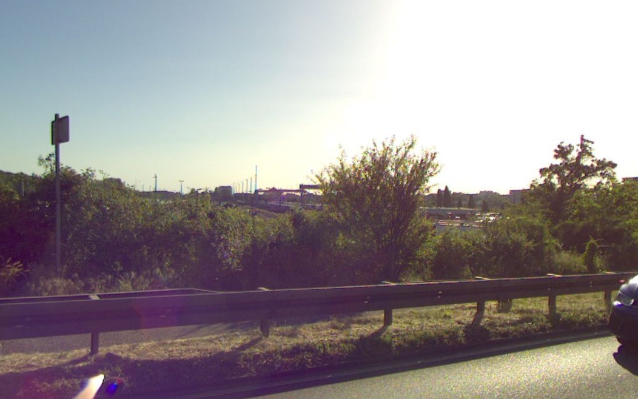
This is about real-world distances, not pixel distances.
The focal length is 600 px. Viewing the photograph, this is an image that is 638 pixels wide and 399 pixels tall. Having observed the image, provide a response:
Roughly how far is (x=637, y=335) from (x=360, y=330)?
168 inches

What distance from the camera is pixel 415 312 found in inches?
345

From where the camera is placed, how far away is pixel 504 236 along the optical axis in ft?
56.6

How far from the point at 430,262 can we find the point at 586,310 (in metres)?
5.09

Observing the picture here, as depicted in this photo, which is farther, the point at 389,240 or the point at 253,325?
the point at 389,240

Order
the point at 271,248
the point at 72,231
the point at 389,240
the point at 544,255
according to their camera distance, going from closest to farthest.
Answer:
the point at 72,231 < the point at 271,248 < the point at 389,240 < the point at 544,255

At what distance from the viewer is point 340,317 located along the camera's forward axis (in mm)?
7953

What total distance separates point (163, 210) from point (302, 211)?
3.10 metres

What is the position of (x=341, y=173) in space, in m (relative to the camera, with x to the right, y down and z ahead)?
(0.46, -0.53, 12.93)

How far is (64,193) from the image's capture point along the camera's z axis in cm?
907

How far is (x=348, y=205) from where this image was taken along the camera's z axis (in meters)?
13.3

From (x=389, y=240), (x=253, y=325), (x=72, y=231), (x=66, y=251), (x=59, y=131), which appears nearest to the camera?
(x=253, y=325)

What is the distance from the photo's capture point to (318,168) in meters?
13.9

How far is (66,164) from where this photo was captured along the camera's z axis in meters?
9.47

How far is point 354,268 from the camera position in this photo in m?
13.1

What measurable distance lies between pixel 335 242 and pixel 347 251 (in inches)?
51.0

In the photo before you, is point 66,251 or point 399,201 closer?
point 66,251

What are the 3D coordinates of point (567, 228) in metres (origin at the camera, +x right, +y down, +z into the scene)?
(9.15, 1.07, 23.33)

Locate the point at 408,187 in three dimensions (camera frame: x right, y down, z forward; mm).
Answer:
(1979, -242, 13804)

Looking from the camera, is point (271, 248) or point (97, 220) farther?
point (271, 248)

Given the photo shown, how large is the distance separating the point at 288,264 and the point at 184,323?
4661 millimetres

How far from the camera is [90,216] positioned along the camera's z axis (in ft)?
32.4

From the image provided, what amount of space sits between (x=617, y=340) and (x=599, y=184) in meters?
19.5
